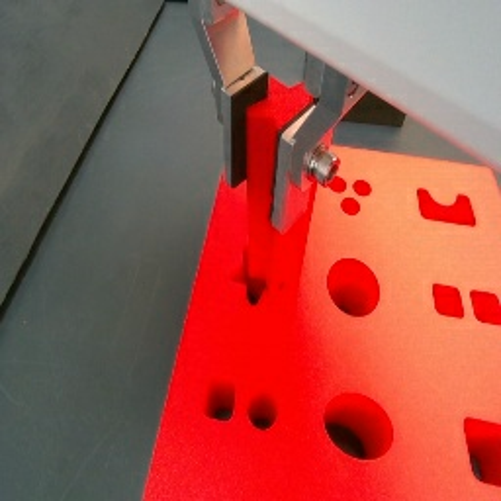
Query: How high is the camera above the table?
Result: It's 22.7 centimetres up.
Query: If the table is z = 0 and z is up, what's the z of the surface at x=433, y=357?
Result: Its height is 4.9 centimetres.
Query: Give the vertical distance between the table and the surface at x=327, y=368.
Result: It's 4.9 centimetres up.
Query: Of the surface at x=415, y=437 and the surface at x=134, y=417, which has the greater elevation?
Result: It's the surface at x=415, y=437.
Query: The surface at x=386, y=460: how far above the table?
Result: Its height is 4.9 centimetres.
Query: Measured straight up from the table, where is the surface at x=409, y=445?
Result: It's 4.9 centimetres up.
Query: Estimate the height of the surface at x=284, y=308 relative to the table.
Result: Its height is 4.9 centimetres.
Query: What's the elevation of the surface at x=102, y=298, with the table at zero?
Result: It's 0.0 centimetres up.
